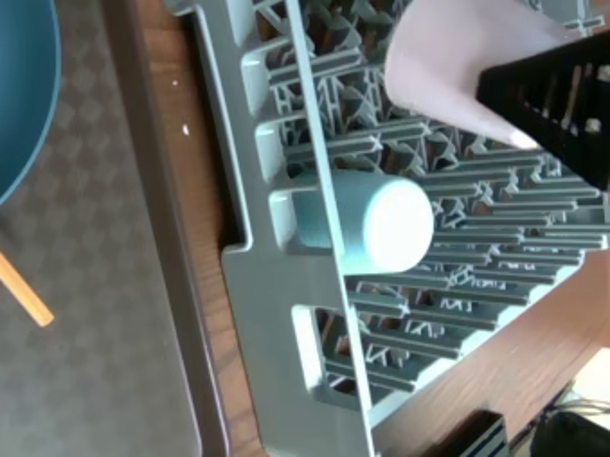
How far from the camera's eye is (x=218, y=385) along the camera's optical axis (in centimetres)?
37.2

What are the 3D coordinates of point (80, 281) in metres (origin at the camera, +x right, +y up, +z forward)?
(-0.127, -0.030, 0.318)

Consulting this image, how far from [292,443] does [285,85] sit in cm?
23.4

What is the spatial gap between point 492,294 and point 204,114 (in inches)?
12.54

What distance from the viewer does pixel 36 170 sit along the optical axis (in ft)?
0.99

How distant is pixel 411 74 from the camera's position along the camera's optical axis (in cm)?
31.0

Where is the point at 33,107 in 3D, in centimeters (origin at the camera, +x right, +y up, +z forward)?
(-12.7, 5.7, 26.3)

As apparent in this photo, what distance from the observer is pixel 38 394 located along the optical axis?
30.2 cm

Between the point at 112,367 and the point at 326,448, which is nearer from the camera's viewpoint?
the point at 112,367

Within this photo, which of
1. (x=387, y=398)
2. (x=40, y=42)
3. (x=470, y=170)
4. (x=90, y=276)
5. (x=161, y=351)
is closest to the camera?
(x=40, y=42)

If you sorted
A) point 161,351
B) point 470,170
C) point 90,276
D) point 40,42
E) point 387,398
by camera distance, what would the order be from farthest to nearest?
1. point 470,170
2. point 387,398
3. point 161,351
4. point 90,276
5. point 40,42

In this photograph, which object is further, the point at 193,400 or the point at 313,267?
the point at 193,400

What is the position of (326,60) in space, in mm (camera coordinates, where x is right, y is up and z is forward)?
(12, 103, 361)

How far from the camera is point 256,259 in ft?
1.20

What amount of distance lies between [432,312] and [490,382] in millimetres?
180

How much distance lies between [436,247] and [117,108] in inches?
12.26

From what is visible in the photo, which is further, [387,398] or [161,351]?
[387,398]

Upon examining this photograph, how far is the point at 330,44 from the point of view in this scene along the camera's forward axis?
442 millimetres

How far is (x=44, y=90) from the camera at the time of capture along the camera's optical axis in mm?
262

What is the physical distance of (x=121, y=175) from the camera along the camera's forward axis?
336mm

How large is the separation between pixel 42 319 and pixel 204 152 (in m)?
0.17

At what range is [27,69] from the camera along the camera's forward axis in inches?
10.49

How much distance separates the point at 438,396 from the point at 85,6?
0.46 metres
